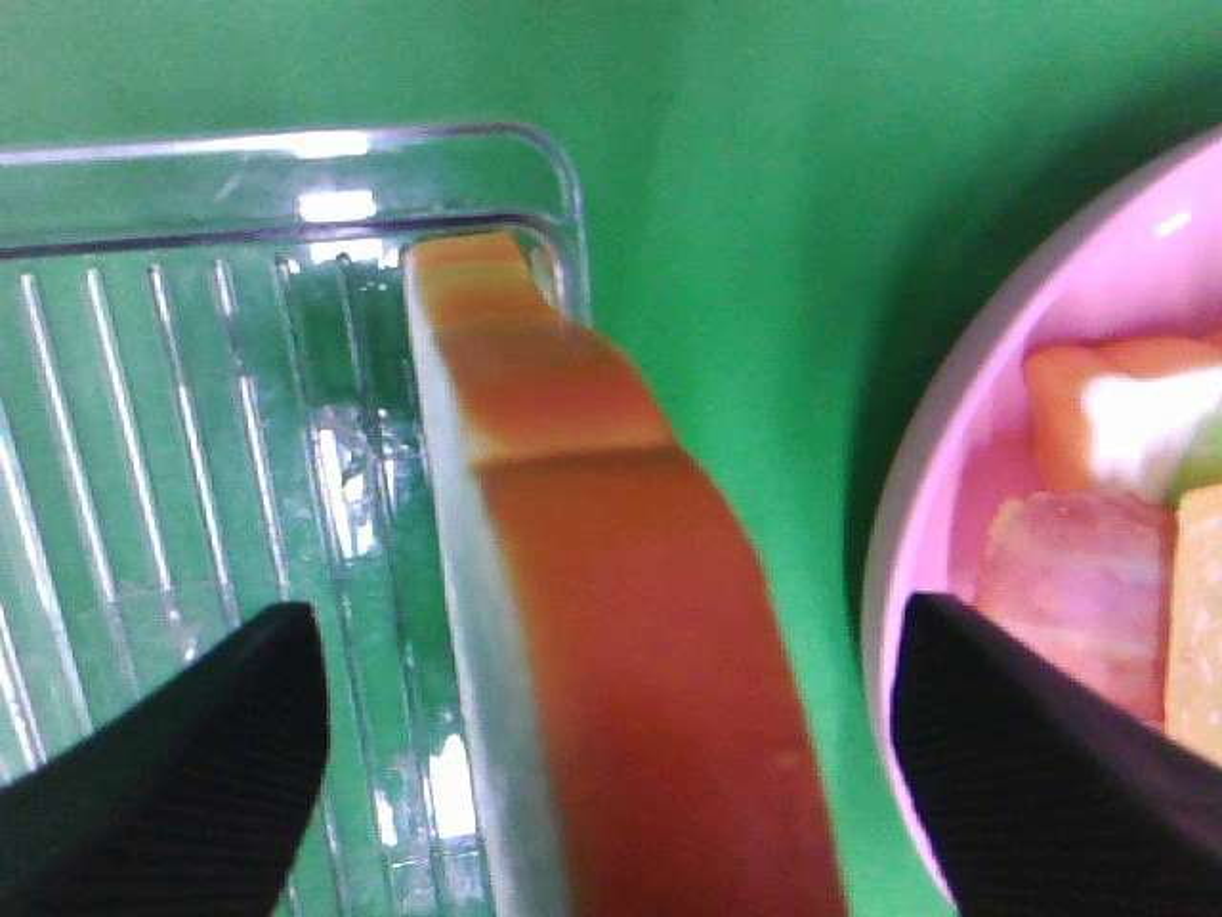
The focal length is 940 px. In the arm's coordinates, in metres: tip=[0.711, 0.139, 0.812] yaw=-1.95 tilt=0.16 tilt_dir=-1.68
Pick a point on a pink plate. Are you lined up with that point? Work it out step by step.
Pink plate: pixel (1131, 266)
Where the gripper would land: (542, 454)
Gap right in the picture ≈ 0.113 m
Gap up in the picture ≈ 0.040 m
Picture right, in the arm's axes = (cos(yaw), sin(yaw)) = (cos(-1.95), sin(-1.95)) = (-0.370, -0.929)
Picture up, in the arm's axes = (-sin(yaw), cos(yaw)) = (0.929, -0.370)
Move = gap right * picture right + gap up * picture up = 0.113 * (-0.370, -0.929) + 0.040 * (0.929, -0.370) = (-0.005, -0.120) m
Target = tip + move = (0.711, 0.139) + (-0.005, -0.120) = (0.706, 0.019) m
Distance to move = sqrt((-0.005)^2 + (-0.120)^2) = 0.120 m
Lined up (within 0.02 m)? 0.120 >= 0.02, so no
